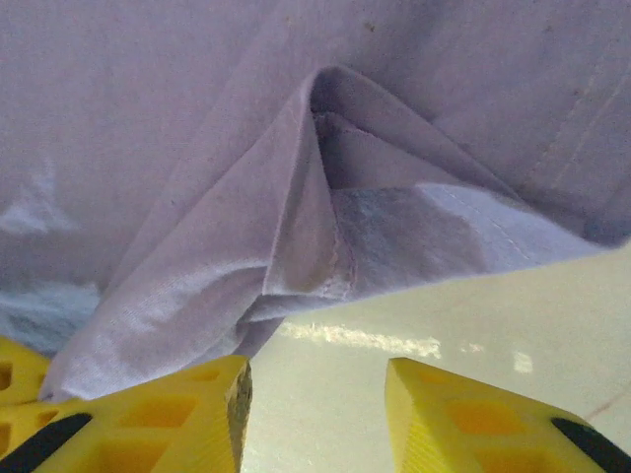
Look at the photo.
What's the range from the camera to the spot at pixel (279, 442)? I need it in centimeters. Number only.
16.6
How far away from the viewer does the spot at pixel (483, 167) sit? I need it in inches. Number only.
4.4
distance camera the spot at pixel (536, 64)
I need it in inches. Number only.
4.1
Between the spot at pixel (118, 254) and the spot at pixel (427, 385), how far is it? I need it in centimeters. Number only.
13.4
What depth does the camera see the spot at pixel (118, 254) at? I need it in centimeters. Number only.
15.9
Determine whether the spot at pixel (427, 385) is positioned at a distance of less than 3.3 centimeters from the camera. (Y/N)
N
